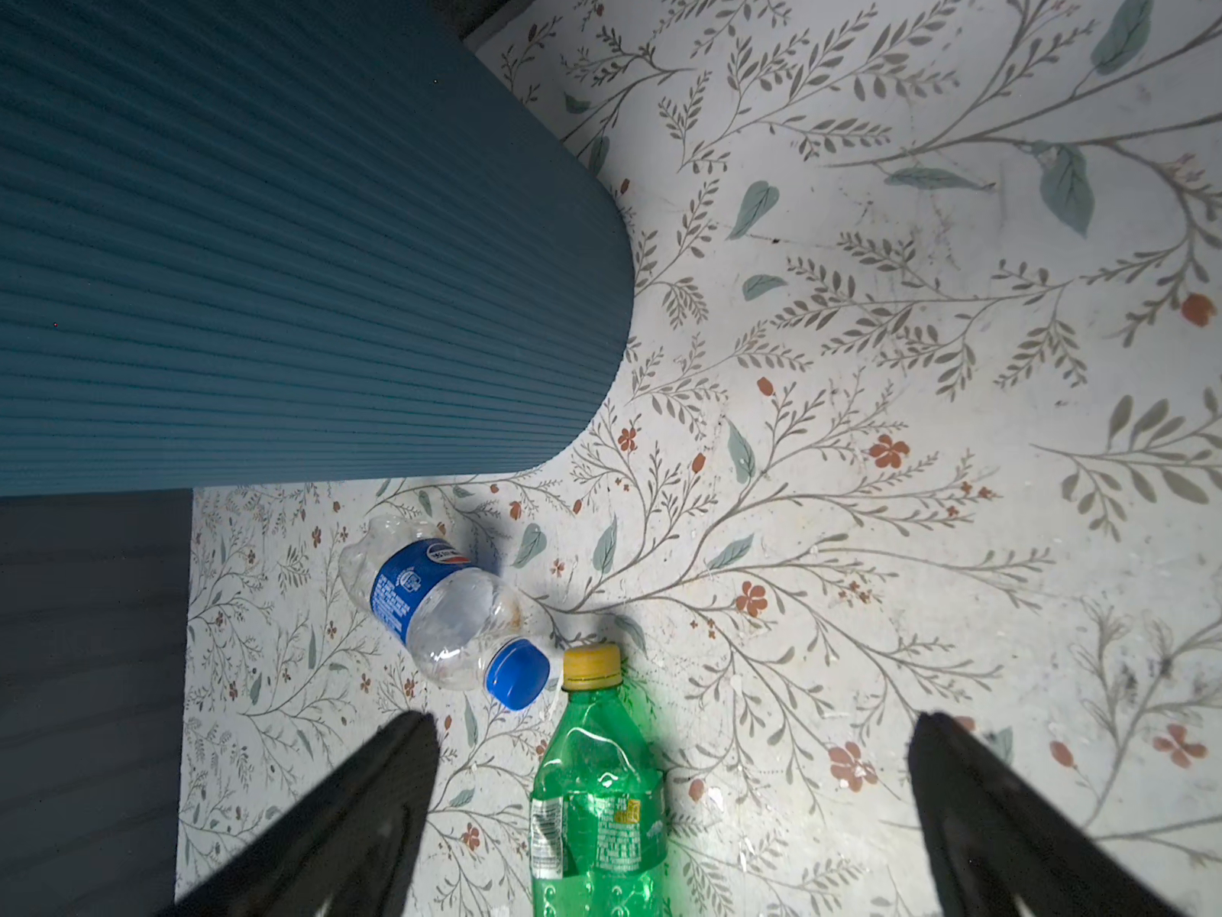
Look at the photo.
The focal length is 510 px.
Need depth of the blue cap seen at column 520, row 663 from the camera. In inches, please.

Somewhere near 10.6 in.

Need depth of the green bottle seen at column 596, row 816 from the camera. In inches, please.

Somewhere near 9.9 in.

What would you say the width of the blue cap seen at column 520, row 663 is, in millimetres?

30 mm, roughly.

